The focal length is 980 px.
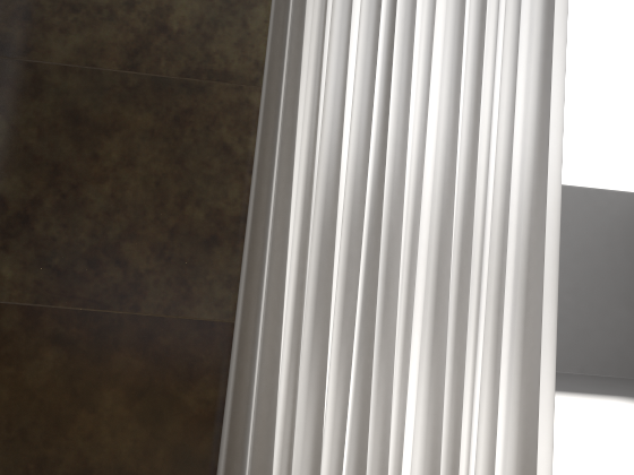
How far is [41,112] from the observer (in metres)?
1.42

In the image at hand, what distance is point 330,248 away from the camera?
1.47 metres

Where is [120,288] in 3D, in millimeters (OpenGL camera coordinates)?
(-291, -75, -1460)

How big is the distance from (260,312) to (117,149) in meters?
0.32

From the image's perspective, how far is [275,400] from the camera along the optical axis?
1457 mm

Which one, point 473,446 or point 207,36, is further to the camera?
point 473,446

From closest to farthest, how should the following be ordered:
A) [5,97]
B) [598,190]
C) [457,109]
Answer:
1. [5,97]
2. [457,109]
3. [598,190]

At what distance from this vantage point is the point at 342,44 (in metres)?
1.46

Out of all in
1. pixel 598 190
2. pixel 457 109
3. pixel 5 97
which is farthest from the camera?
pixel 598 190

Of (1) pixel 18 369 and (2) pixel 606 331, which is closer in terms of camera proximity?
(1) pixel 18 369

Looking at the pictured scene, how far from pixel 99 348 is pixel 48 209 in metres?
0.22

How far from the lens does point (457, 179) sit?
1.54m

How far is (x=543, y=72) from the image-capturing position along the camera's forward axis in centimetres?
154

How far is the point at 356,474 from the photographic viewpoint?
1.49 meters

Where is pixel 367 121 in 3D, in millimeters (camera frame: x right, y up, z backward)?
(76, 175, -1480)

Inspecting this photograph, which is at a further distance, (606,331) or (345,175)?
(606,331)

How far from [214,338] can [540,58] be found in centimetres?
66

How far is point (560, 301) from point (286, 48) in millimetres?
3152

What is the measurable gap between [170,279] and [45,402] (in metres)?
0.25

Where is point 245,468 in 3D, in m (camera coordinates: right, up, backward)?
(-0.11, -0.32, -1.46)

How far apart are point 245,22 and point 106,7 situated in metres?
0.21

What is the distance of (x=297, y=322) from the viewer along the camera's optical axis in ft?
4.83

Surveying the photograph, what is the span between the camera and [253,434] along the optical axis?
4.77 ft
